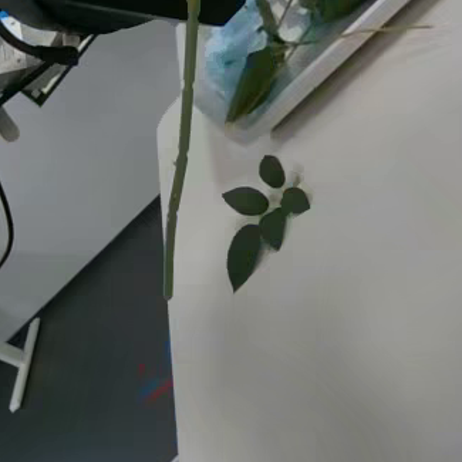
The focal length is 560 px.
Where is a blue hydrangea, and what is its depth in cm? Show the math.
Location: (228, 53)
Edges: (211, 80), (258, 9)
Size in pixels = sqrt((258 - 211)**2 + (80 - 9)**2) = 85 px
Actual size ~ 10.4 cm
Distance from the camera = focal length * actual size / size in pixels = 560 * 10.4 / 85 = 68.5 cm
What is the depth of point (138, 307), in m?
2.504
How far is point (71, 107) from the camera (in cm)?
254.3
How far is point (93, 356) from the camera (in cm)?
255.1
